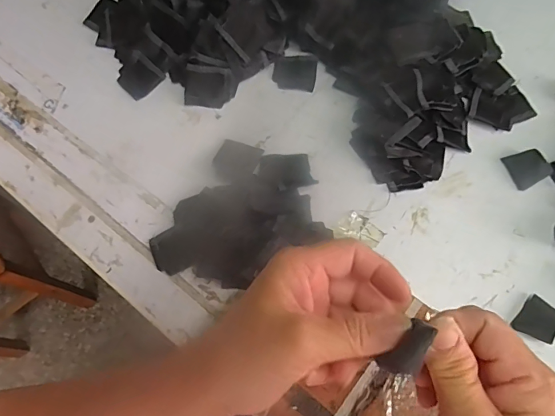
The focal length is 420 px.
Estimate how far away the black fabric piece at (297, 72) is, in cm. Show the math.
Edge pixels: (272, 75), (316, 75)
Physical size ≈ 5.5 cm
Size in pixels = 316 - 272 = 44 px
Depth = focal length · physical size / size in pixels = 420 · 5.5 / 44 = 52.5 cm
